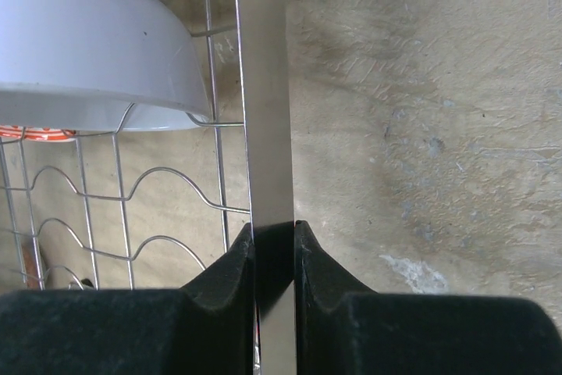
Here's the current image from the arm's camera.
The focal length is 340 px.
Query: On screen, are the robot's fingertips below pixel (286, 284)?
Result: no
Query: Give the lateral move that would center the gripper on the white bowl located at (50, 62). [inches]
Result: 2.7 inches to the left
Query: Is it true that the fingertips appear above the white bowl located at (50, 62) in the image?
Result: no
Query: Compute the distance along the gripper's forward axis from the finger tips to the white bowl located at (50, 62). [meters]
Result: 0.014 meters
